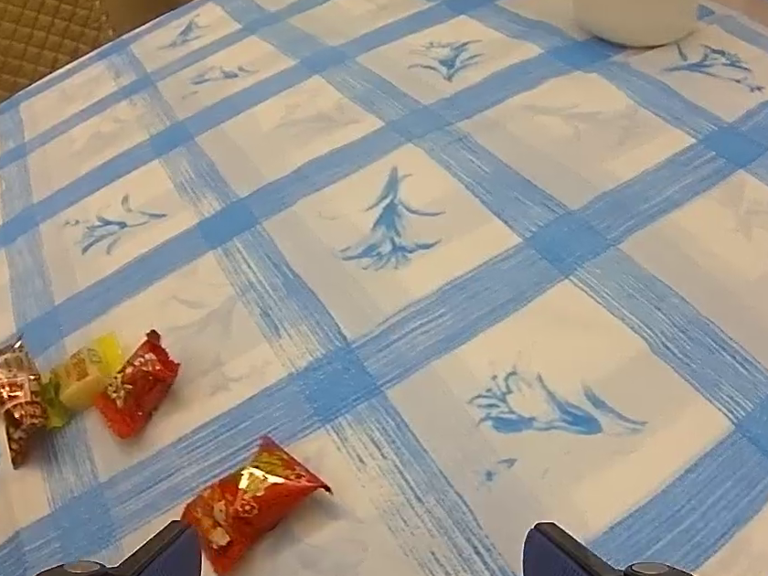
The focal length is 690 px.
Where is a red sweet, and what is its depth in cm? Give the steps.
Position in the image: (238, 506)
Endpoints: (228, 475), (271, 528)
Size in the image = √((271 - 228)² + (528 - 475)²) = 68 px
Physical size ≈ 2.2 cm
Depth = focal length · physical size / size in the image = 690 · 2.2 / 68 = 22.3 cm
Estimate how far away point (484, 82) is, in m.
0.358
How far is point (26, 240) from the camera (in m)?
0.377
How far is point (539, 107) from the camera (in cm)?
33.2
